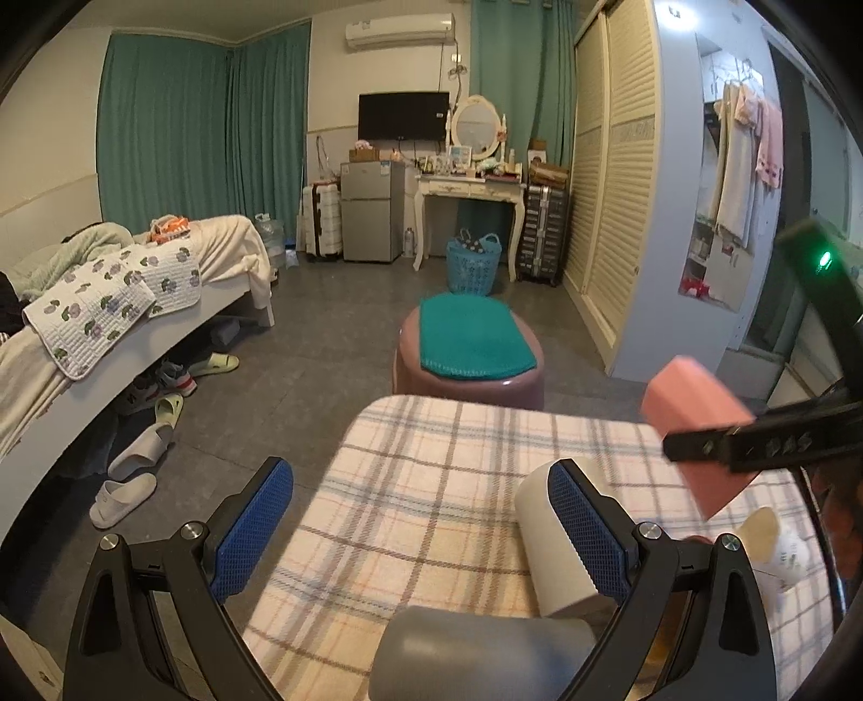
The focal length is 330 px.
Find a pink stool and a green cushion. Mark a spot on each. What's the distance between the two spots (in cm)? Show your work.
Pink stool: pixel (522, 390), depth ~ 47.7 cm
Green cushion: pixel (472, 337), depth ~ 56.6 cm
Gap across the image ~ 10.7 cm
Depth gap = 56.6 - 47.7 = 8.9 cm
Straight-line distance = sqrt(gap across the image**2 + depth gap**2) = sqrt(10.7**2 + 8.9**2) = 13.9 cm
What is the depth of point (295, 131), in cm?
232.8
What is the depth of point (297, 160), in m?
2.502
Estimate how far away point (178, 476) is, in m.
0.787
